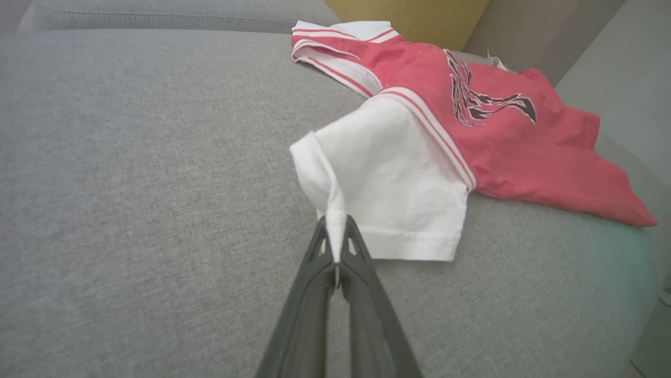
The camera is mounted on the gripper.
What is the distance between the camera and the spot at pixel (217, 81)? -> 19.8 cm
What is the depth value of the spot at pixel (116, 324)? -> 9.2 cm
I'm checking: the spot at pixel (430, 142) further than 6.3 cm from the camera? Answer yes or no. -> Yes
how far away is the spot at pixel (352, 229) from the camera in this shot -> 9.2 cm
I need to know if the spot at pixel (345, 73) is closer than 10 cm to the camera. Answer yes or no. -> No
